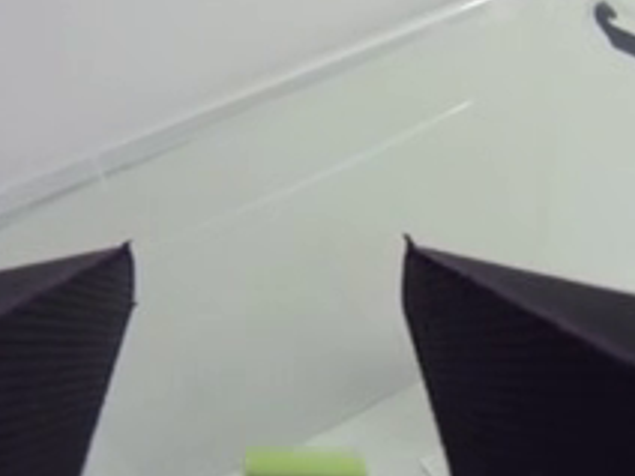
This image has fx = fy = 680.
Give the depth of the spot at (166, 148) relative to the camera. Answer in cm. roughly 22.5 cm
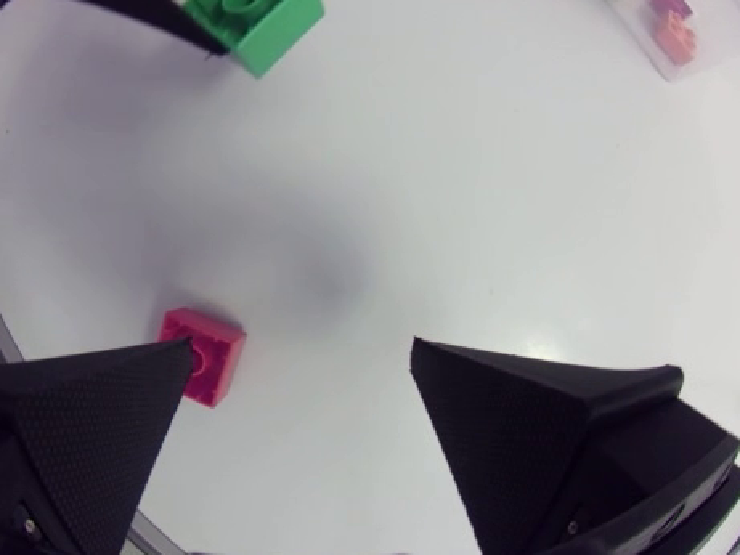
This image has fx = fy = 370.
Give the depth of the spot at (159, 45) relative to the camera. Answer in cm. roughly 14.3 cm
